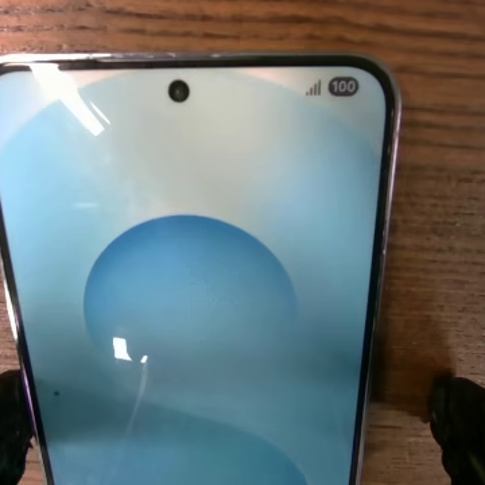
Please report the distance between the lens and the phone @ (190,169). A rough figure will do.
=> ~76 mm
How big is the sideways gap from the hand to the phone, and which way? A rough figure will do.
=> Left 8 mm
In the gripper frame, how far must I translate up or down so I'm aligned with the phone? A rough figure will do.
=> Up 50 mm
